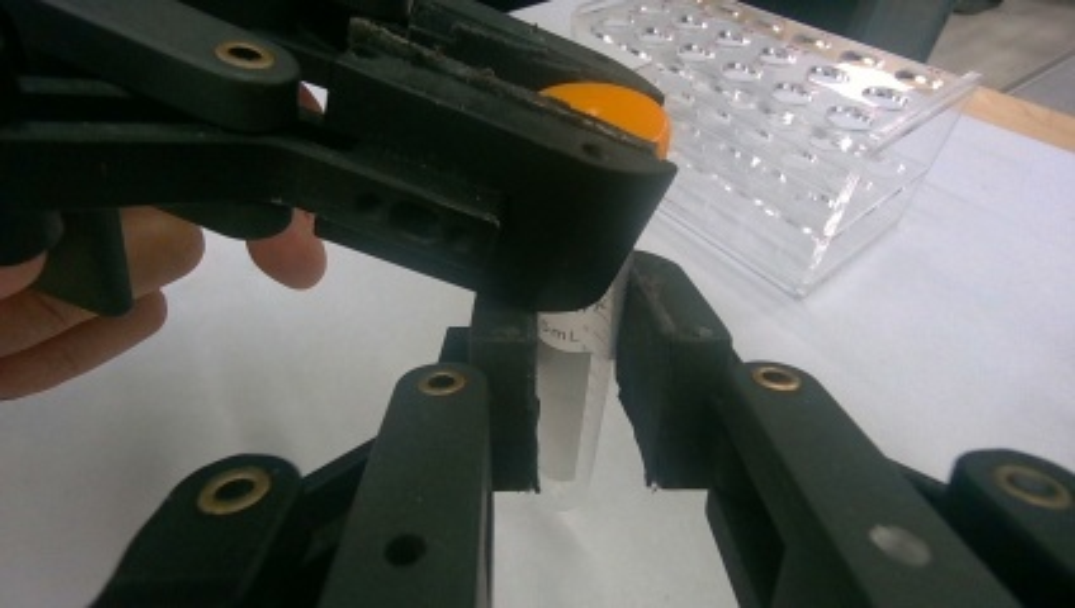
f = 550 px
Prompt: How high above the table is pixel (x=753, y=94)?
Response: approximately 66mm

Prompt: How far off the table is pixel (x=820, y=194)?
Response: approximately 46mm

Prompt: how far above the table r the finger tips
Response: approximately 81mm

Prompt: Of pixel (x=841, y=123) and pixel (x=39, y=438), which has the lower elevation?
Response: pixel (x=39, y=438)

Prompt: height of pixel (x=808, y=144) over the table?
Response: approximately 61mm

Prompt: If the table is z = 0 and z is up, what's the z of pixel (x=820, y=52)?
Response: approximately 69mm

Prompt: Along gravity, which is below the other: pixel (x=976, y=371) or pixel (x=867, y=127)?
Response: pixel (x=976, y=371)

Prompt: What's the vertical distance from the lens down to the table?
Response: approximately 168mm

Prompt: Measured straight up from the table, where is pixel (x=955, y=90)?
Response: approximately 72mm

